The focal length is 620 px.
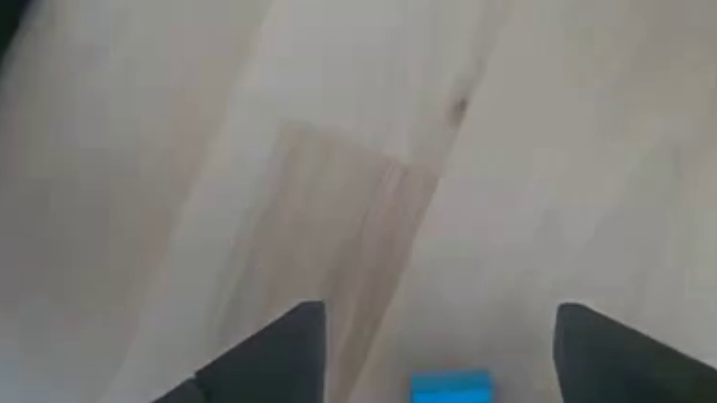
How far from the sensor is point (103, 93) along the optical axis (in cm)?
12.7

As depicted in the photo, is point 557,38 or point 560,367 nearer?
point 560,367

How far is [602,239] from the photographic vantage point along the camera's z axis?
4.68 inches

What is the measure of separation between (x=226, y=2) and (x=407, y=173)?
0.167 feet

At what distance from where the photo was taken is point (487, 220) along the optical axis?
12.0 centimetres

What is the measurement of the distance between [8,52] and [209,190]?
50mm

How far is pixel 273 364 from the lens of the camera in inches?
3.08

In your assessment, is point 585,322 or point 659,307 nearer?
point 585,322

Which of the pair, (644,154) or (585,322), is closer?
(585,322)

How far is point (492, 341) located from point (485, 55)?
0.06 m

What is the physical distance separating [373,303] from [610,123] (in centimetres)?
5.9

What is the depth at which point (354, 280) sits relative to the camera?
4.69 inches

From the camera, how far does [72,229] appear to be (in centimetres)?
12.2

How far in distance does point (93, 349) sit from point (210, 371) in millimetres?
54

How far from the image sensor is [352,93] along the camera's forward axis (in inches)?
4.92

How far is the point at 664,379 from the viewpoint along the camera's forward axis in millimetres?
73

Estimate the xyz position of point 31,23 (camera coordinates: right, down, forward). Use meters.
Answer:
(-0.067, -0.036, 0.130)

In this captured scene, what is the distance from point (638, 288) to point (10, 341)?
12.3 centimetres

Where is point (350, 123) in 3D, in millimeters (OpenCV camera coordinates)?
(-1, -15, 124)

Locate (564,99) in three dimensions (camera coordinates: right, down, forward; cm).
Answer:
(4.2, -2.0, 12.4)

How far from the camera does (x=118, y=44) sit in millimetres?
128
